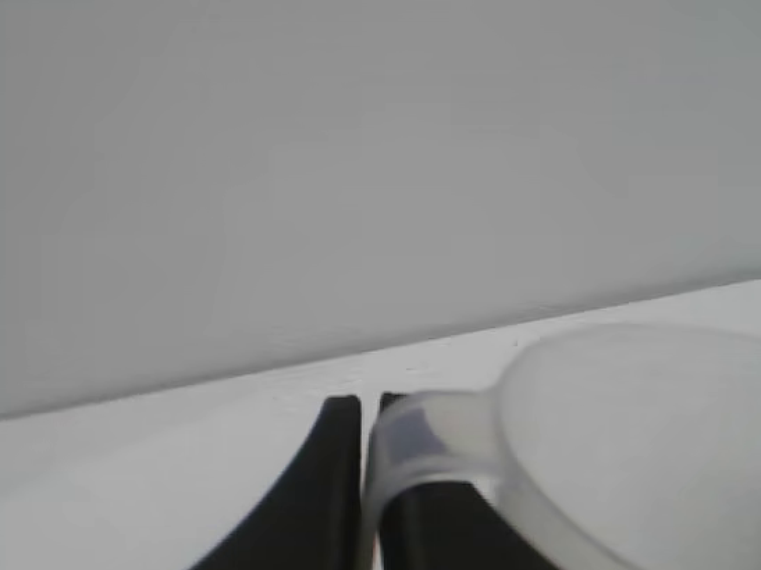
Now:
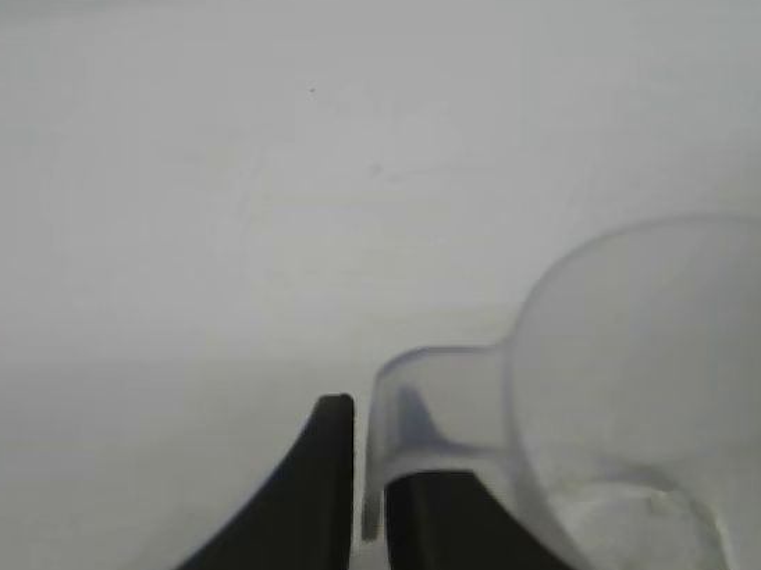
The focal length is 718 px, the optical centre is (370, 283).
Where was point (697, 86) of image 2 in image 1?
[674, 433]
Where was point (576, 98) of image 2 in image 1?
[579, 458]
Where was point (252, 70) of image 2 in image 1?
hidden
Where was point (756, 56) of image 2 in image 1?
[718, 394]
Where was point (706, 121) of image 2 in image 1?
[686, 470]
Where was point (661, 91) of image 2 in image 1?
[646, 442]
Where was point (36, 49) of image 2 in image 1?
[159, 469]
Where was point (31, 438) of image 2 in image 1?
out of view
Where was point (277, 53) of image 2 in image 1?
hidden
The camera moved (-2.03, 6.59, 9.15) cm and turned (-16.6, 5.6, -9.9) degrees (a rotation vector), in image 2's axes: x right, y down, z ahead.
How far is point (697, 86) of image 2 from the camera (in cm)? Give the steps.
Match in image 1: (674, 433)
Lens distortion: small
Corrected for the turn = (674, 433) rotated by (16.6, -5.6, 9.9) degrees = (577, 263)
Disparity in y = 263 - 86 = 177 px
Pixels from centre = 263 - 283 = -20 px
Depth = (focal length * move down - pixels from centre * move ahead) / disparity = (718 * 6.59 - (-20) * 9.15) / 177 = (4731.62 - (-183)) / 177 = 4914.62 / 177 = 27.8 cm
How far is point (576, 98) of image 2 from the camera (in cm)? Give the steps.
Match in image 1: (579, 458)
Lens distortion: small
Corrected for the turn = (579, 458) rotated by (16.6, -5.6, 9.9) degrees = (485, 271)
Disparity in y = 271 - 98 = 173 px
Pixels from centre = 271 - 283 = -12 px
Depth = (focal length * move down - pixels from centre * move ahead) / disparity = (718 * 6.59 - (-12) * 9.15) / 173 = (4731.62 - (-109.8)) / 173 = 4841.42 / 173 = 28.0 cm
